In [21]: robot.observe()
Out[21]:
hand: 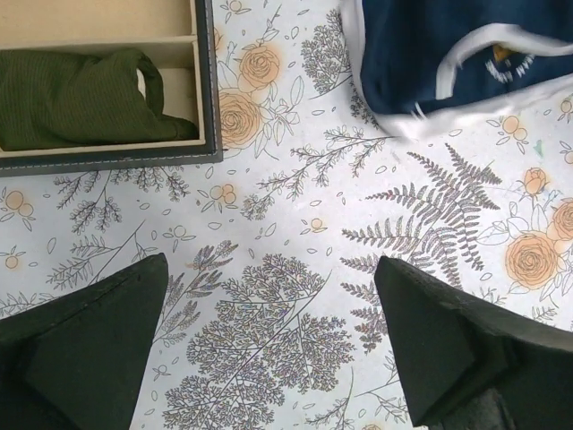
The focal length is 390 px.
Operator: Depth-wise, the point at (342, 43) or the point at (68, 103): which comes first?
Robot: the point at (68, 103)
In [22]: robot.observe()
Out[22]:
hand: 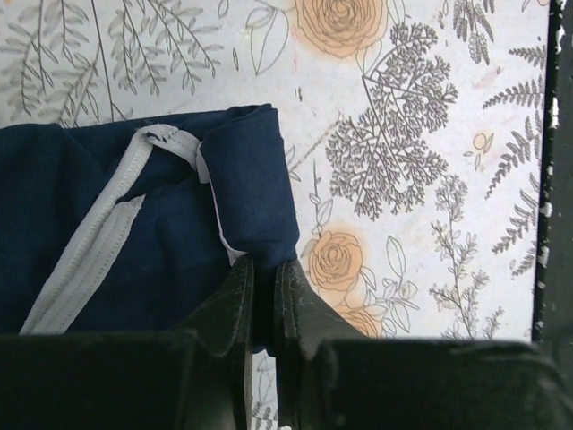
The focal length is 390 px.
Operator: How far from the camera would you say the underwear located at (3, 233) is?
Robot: 4.9 in
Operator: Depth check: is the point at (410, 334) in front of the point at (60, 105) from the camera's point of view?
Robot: no
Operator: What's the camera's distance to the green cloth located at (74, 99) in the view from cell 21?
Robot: 7.9 in
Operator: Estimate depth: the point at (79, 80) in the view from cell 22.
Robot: 5.2 in
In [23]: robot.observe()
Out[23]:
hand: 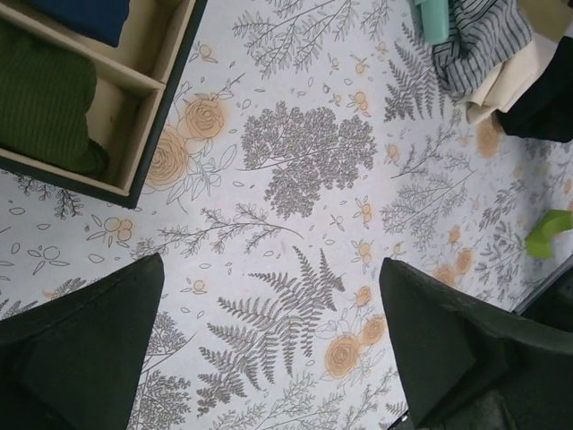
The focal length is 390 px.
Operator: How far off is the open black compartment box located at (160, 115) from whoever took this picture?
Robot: 7.7 in
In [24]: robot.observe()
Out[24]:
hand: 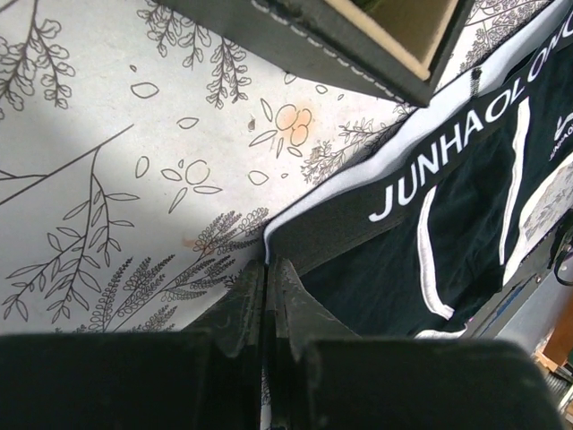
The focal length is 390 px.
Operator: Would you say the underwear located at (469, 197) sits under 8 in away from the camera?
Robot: no
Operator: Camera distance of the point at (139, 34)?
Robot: 3.6 in
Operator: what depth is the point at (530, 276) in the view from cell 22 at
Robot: 8.2 in
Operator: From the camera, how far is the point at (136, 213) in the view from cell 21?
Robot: 10.3 in
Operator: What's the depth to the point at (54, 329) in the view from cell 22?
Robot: 5.0 in
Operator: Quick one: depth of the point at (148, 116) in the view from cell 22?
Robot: 5.5 in
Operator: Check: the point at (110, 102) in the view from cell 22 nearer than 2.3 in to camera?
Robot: no
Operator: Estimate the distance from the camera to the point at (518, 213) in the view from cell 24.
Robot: 12.8 in
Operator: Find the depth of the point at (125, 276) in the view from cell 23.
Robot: 4.5 in
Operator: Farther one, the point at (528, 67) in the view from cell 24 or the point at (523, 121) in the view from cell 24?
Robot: the point at (523, 121) in the view from cell 24
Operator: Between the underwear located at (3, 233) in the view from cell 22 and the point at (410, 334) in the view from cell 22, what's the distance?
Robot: 7.0 in
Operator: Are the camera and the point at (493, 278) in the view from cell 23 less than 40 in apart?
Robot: yes
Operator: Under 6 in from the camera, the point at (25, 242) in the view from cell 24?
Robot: yes
